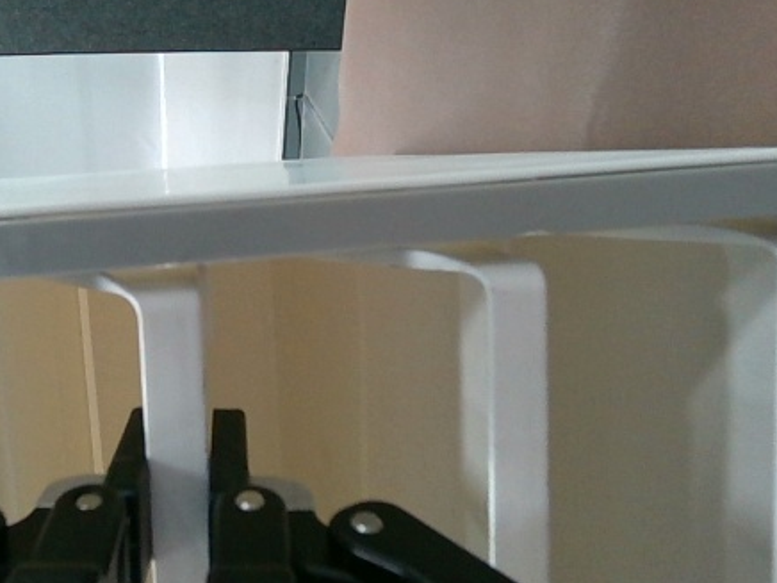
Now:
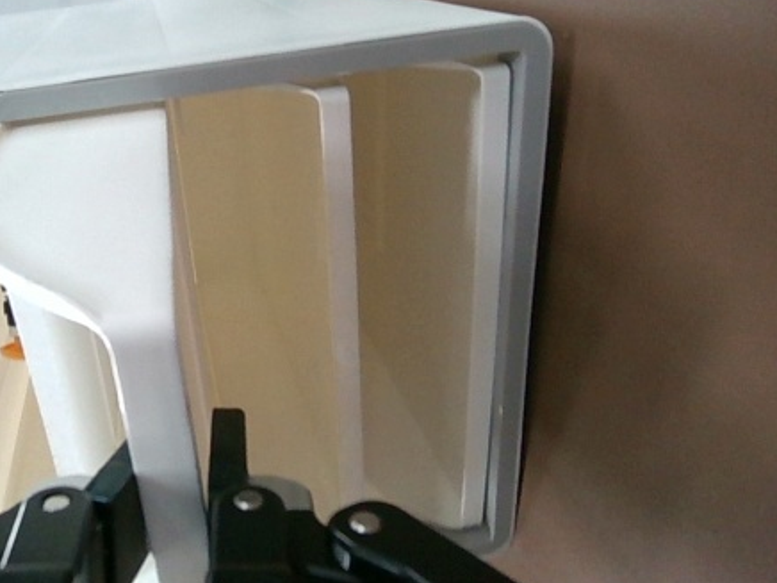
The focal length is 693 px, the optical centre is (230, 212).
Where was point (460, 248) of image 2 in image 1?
[717, 581]
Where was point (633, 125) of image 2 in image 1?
out of view
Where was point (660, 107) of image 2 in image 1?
out of view
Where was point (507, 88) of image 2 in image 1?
out of view
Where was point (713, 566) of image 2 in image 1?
out of view
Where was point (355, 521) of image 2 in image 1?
on the gripper
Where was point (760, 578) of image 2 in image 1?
out of view
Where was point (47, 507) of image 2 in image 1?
on the gripper
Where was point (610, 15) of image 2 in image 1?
out of view
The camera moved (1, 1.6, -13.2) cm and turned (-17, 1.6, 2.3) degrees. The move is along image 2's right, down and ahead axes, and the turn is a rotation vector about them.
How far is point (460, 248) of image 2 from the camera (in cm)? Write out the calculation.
Match in image 1: (717, 581)
Lens distortion: small
With the camera's turn undone = (717, 581) rotated by (17, -1.6, -2.3) degrees = (653, 327)
Disparity in x = 653 - 460 = 193 px
Pixels from centre = 653 - 230 = 423 px
Depth = (focal length * move right - pixels from centre * move ahead) / disparity = (693 * 1 - 423 * (-13.2)) / 193 = (693 - (-5583.6)) / 193 = 6276.6 / 193 = 32.5 cm
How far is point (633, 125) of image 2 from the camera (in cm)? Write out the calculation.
Match in image 1: out of view, so can't triangulate
Depth ≈ 24.0 cm
